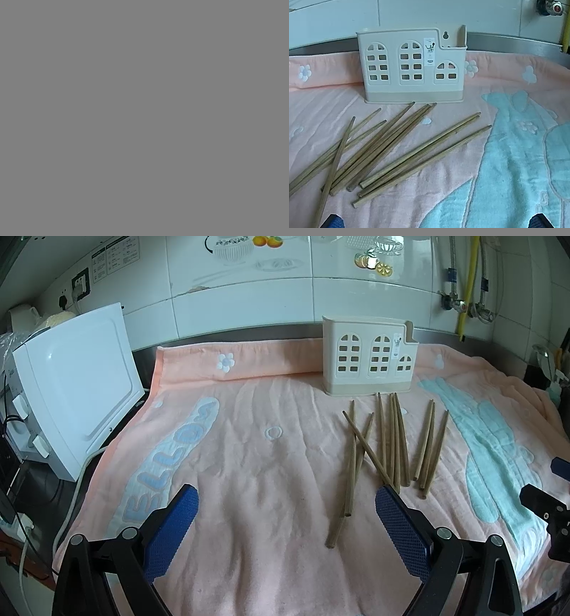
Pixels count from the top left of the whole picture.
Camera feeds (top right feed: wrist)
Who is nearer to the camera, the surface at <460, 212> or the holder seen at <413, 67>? The surface at <460, 212>, it seems.
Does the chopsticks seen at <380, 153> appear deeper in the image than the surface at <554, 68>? no
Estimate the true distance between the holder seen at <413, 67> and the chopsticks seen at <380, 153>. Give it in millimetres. Somewhere around 174 millimetres.
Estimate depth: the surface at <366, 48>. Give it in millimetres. Looks like 386 millimetres.
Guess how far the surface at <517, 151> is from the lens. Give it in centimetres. It's 29.5 centimetres away.
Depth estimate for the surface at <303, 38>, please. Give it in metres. About 0.530 metres from the camera.
